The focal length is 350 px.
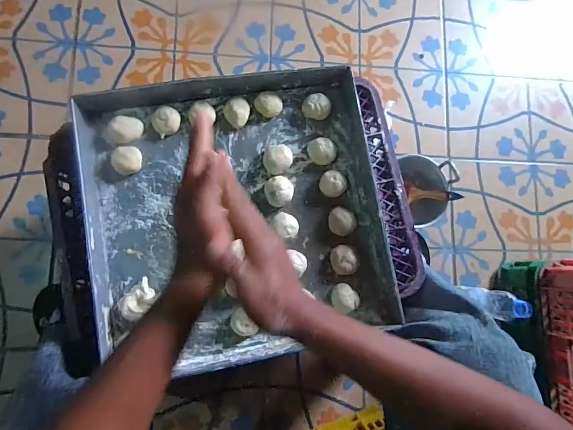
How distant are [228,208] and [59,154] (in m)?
0.444

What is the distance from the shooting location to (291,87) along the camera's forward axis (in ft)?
2.018

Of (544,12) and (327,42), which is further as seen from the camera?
(544,12)

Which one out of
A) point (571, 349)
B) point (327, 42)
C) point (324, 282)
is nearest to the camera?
point (324, 282)

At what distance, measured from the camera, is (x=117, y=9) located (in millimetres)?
900

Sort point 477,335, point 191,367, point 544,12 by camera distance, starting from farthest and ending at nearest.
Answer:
point 544,12 > point 191,367 > point 477,335

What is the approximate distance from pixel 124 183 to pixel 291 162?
28.4 centimetres

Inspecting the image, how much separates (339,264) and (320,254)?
3.6cm

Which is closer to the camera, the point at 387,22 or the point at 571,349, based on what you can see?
the point at 571,349

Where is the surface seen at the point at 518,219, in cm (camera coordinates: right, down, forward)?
(62.7, 1.1, 94.5)

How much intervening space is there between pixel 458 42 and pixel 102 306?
1.107 m

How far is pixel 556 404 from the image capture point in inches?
29.68

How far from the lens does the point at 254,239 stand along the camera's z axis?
310 millimetres

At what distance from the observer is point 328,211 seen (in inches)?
23.85

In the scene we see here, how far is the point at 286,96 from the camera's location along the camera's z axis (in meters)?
0.619

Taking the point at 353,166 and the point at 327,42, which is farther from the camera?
the point at 327,42

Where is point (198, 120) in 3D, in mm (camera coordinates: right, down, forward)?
(-152, -163, 601)

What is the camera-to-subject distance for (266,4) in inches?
37.23

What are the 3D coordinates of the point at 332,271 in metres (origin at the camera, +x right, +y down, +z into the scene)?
(0.079, 0.097, 0.596)

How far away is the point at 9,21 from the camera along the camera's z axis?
34.10 inches

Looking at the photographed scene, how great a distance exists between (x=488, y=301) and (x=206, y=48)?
0.928 metres

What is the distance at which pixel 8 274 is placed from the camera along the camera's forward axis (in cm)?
80.6

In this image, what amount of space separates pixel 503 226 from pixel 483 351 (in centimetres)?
69.6
